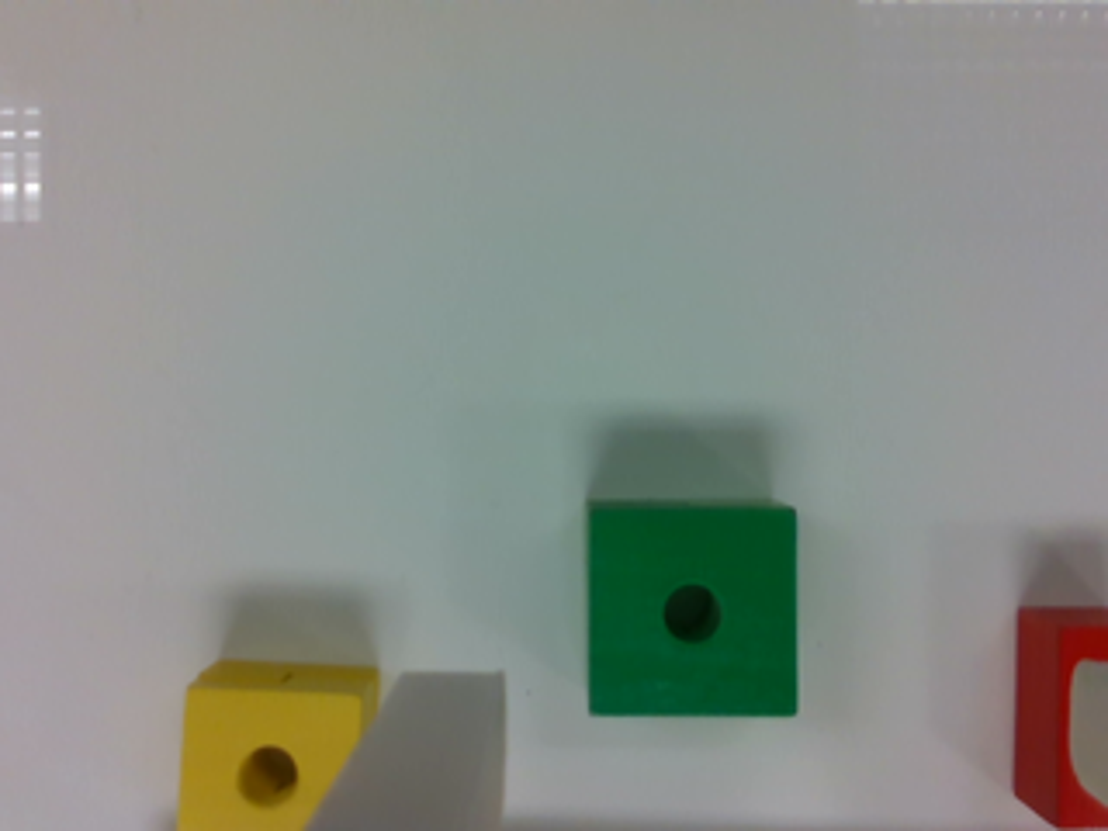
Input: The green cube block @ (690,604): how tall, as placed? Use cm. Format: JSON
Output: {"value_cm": 2.8}
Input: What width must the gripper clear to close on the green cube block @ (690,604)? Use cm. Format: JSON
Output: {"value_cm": 5.8}
